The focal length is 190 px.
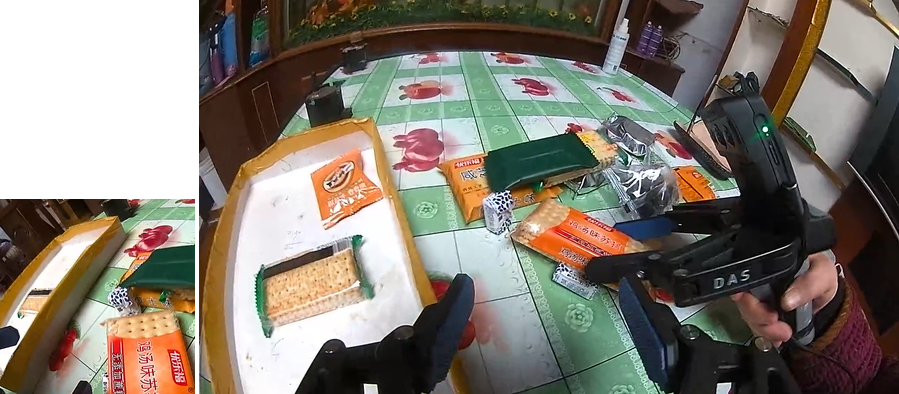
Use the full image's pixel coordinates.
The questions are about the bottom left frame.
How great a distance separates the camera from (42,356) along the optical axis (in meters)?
0.209

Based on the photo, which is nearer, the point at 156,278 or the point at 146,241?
the point at 156,278

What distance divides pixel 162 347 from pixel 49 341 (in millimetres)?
142

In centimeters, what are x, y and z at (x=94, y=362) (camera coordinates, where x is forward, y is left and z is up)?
(17.4, 0.4, -6.3)

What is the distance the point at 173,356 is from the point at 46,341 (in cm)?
15.0

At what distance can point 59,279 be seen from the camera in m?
0.337

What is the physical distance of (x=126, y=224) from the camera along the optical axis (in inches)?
14.66

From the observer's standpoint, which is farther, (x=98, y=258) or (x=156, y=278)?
(x=98, y=258)

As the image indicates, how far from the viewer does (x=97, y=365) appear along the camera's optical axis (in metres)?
0.170

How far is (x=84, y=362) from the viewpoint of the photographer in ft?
0.597

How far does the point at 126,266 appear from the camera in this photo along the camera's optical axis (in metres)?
0.258

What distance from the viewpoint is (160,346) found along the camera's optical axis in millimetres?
120

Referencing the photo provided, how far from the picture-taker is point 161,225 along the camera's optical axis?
294 mm

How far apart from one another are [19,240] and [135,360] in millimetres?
1018

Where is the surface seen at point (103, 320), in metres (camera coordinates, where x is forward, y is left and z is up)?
(0.208, -0.007, -0.027)

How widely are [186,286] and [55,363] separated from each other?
0.534 ft
